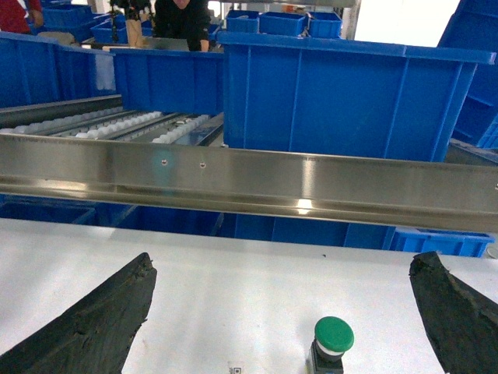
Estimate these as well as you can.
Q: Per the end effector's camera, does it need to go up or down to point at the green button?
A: Down
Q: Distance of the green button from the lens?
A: Roughly 304 millimetres
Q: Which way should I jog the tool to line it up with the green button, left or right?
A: Right
